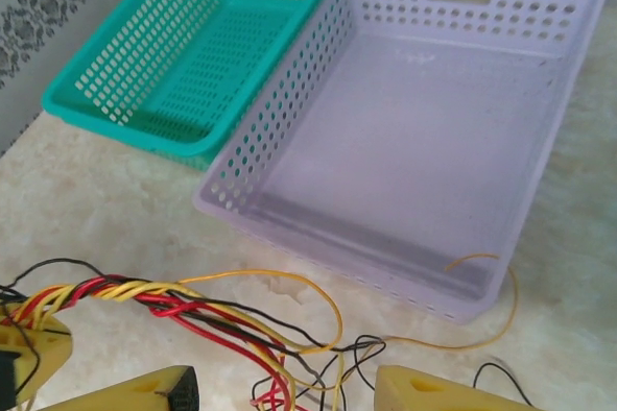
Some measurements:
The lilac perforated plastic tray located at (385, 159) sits 0.362 m from the gripper's fingertips.
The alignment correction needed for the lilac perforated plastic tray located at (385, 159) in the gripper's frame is 0.106 m to the right and 0.045 m down.
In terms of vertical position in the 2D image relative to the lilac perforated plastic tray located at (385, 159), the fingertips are further down.
